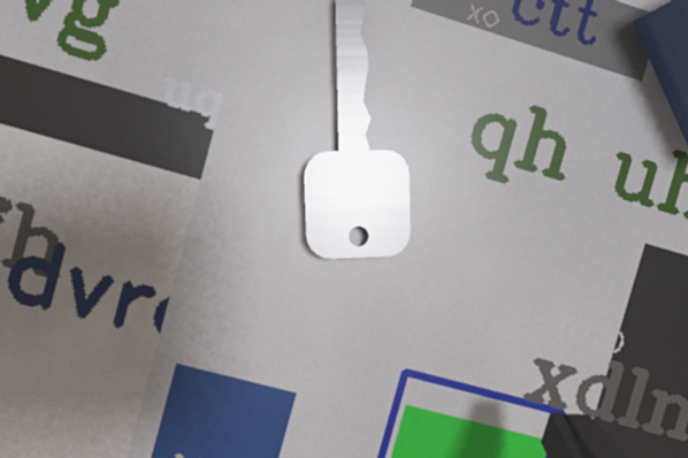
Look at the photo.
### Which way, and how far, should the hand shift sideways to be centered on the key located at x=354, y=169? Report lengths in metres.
right: 0.016 metres

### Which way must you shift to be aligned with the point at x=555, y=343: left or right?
right

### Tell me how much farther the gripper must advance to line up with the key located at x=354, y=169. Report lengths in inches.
1.3 inches

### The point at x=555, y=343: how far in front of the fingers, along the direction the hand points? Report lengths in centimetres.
2.4 centimetres

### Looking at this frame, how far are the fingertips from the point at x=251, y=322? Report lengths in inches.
0.9 inches

